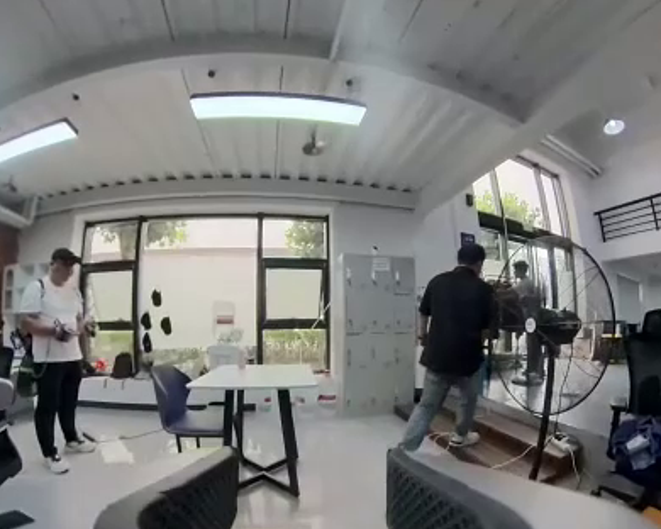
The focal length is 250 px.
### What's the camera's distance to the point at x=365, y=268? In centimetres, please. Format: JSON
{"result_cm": 349}

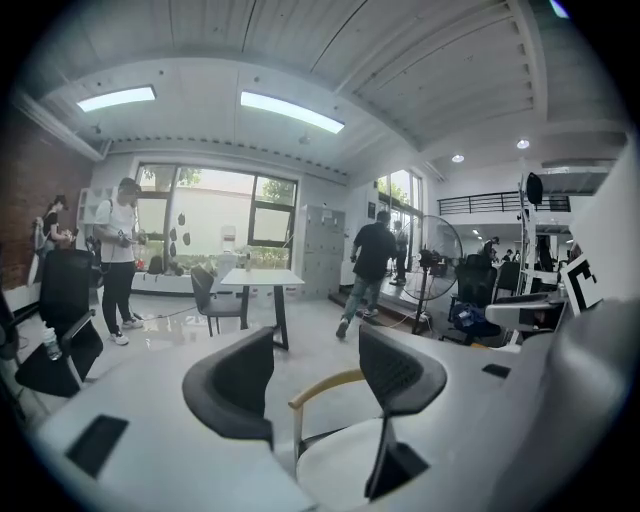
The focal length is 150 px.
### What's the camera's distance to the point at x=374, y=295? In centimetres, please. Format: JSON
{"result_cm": 241}

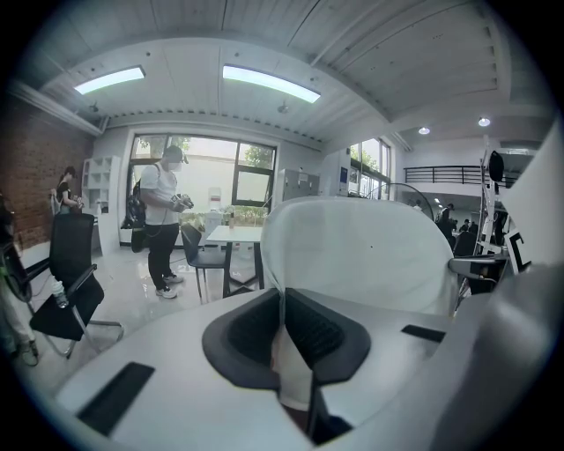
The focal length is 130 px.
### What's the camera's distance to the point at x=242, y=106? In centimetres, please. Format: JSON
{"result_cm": 237}

